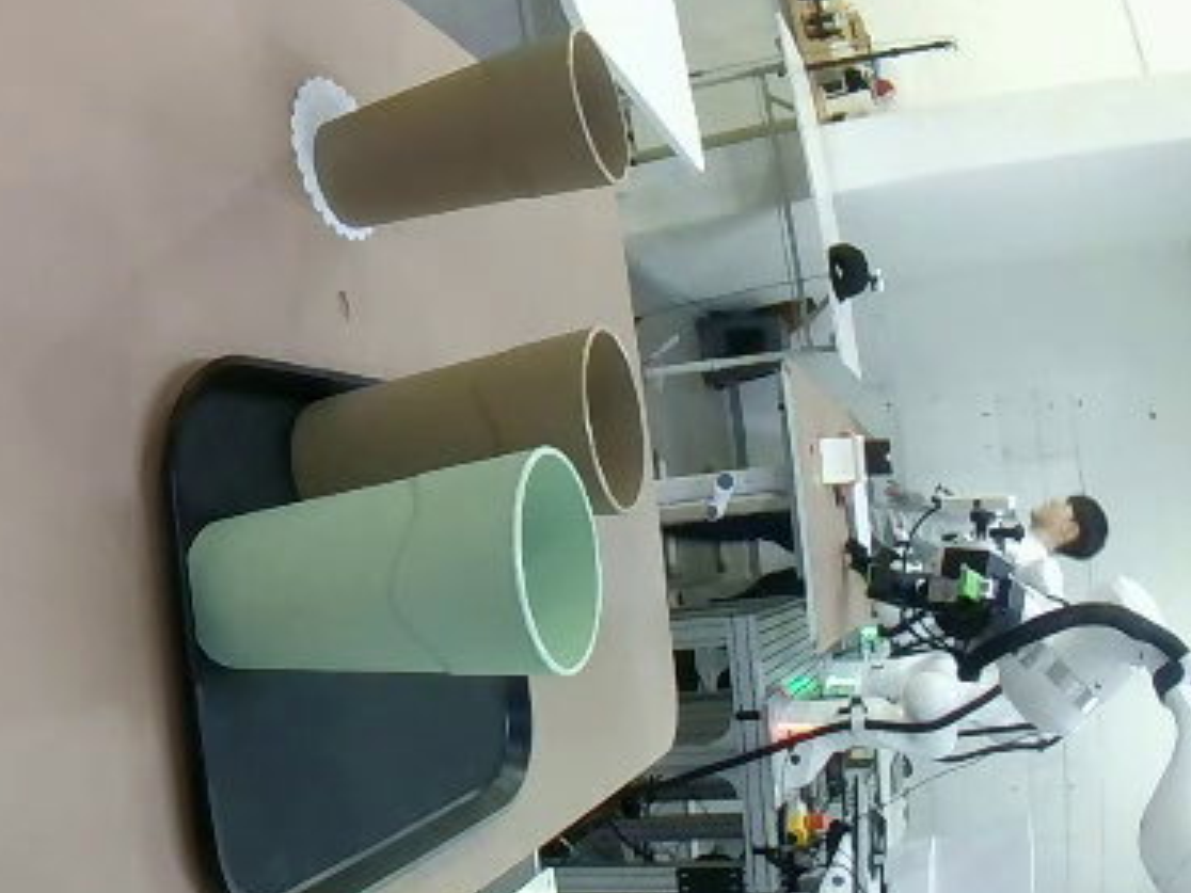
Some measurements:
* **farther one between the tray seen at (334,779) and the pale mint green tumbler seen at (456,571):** The tray
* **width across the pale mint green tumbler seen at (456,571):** 7 centimeters
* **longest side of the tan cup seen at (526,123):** 17 centimeters
